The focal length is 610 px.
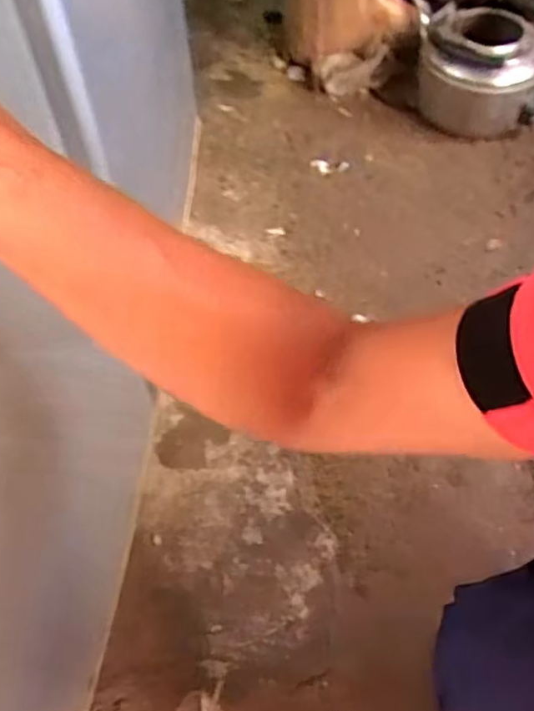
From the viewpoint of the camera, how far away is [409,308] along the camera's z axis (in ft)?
3.051

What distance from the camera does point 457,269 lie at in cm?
97.9

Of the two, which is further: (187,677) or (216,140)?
(216,140)

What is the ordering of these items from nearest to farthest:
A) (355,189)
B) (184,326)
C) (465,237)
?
1. (184,326)
2. (465,237)
3. (355,189)

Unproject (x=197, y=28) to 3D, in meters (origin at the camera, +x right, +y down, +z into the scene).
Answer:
(-0.164, -0.775, 1.472)

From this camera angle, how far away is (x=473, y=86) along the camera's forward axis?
1126 millimetres

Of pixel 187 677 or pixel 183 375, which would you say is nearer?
pixel 183 375

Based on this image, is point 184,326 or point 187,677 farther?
point 187,677

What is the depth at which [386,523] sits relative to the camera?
0.711m

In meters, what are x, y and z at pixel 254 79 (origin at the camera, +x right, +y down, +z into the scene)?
(-0.027, -0.624, 1.398)

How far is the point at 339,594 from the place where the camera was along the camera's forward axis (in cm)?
66.3

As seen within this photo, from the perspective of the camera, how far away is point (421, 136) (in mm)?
1225

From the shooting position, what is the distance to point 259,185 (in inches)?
45.00

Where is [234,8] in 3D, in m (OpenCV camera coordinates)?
(-0.083, -0.910, 1.627)

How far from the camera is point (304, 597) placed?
26.07 inches

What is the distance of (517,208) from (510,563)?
0.647 metres

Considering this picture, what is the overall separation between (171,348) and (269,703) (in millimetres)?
479

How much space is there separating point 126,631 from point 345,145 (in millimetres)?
953

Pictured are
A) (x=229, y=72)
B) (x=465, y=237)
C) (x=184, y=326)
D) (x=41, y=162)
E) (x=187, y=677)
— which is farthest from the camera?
(x=229, y=72)

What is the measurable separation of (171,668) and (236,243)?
25.87 inches

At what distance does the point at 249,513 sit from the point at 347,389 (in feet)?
1.531

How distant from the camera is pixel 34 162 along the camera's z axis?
0.647 ft

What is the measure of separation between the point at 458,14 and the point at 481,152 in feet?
0.828
